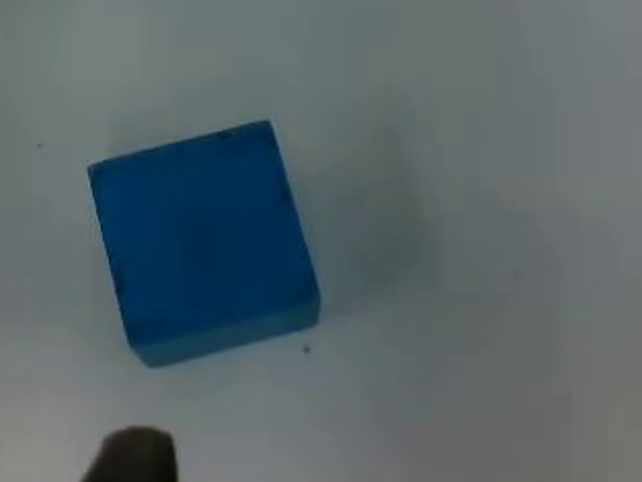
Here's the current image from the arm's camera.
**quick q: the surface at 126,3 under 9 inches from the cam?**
Nope.

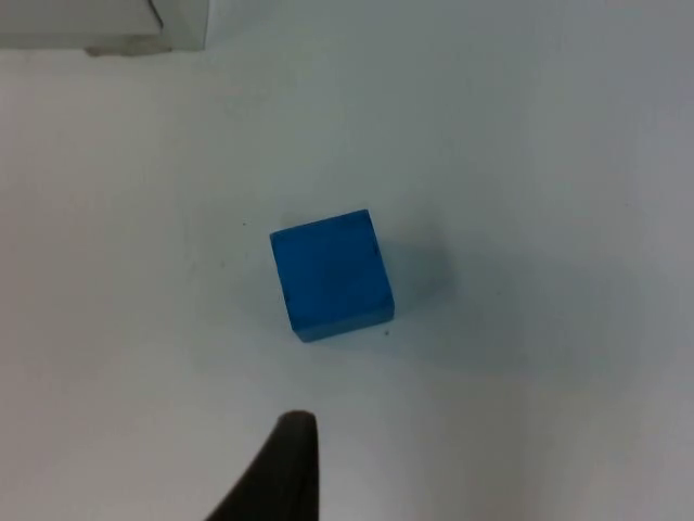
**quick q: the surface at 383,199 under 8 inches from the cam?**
Nope.

